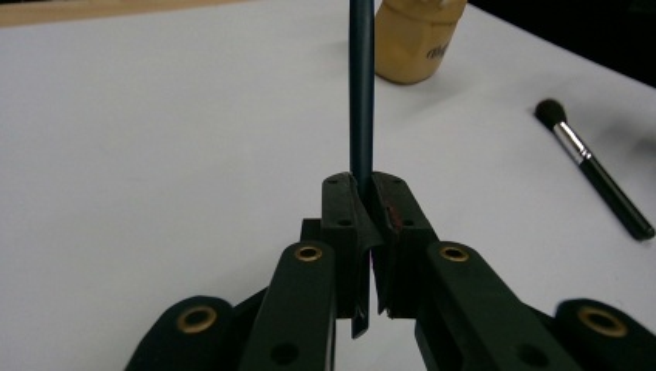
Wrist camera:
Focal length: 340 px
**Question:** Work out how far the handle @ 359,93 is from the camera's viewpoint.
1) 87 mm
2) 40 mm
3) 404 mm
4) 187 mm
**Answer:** 1

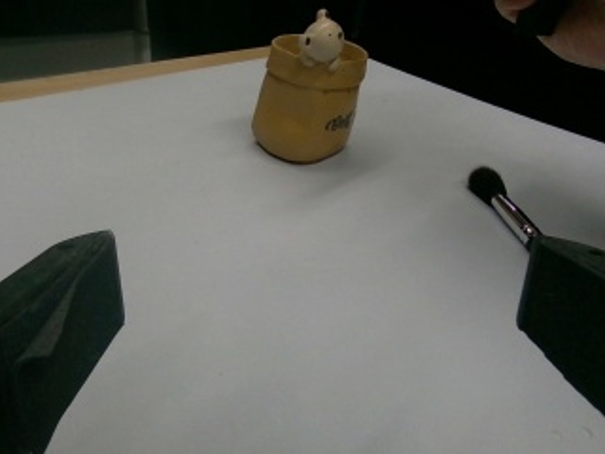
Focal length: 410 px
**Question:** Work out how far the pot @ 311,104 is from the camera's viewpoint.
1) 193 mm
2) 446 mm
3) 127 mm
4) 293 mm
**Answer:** 4

